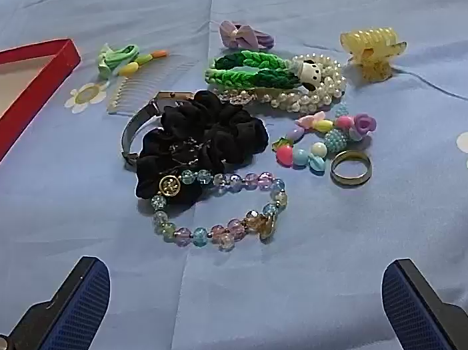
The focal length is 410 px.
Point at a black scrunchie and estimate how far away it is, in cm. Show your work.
Pixel: (209, 135)
Endpoints: (138, 157), (253, 117)
Span in pixels = √((253 − 138)² + (157 − 117)²) = 122 px
Physical span ≈ 7.6 cm
Depth = focal length × physical span / span in pixels = 410 × 7.6 / 122 = 25.5 cm
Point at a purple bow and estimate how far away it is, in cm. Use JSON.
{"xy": [239, 36], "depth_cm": 32.8}
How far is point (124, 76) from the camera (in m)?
0.343
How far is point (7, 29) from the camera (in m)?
0.556
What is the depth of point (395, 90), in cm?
26.4
